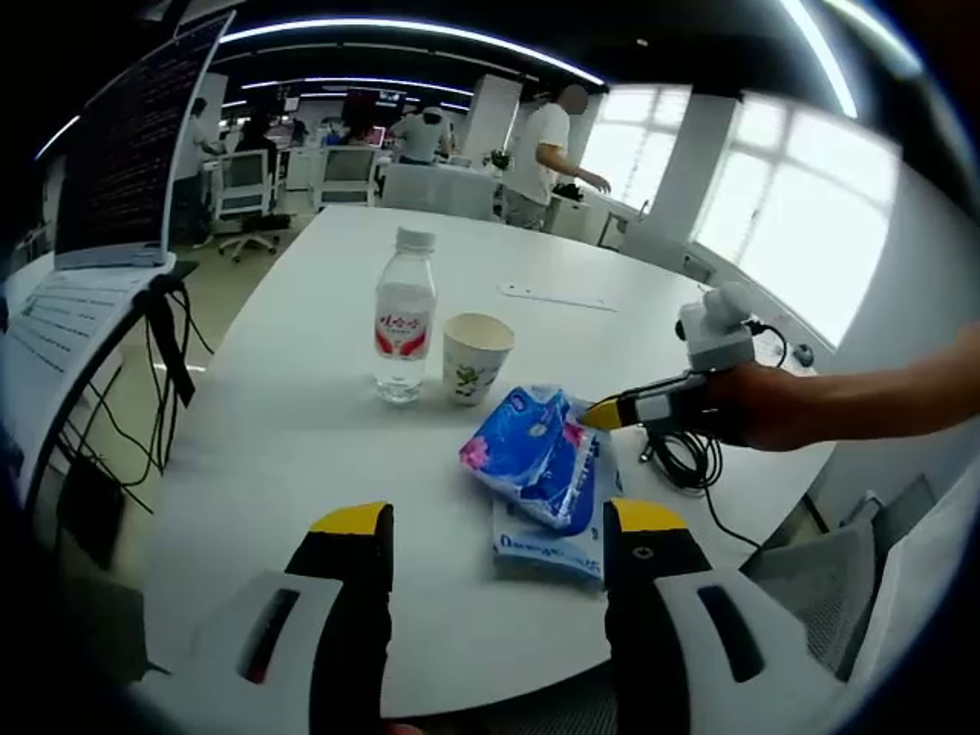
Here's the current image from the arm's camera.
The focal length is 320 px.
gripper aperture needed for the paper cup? For the paper cup, the width is 6.2 centimetres.
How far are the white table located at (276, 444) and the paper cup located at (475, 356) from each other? The Euclidean distance from the white table to the paper cup measures 20.7 centimetres.
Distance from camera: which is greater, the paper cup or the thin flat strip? Of the pair the paper cup and the thin flat strip, the one farther out is the thin flat strip.
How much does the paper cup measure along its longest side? Taking its longest dimension, the paper cup measures about 9.6 centimetres.
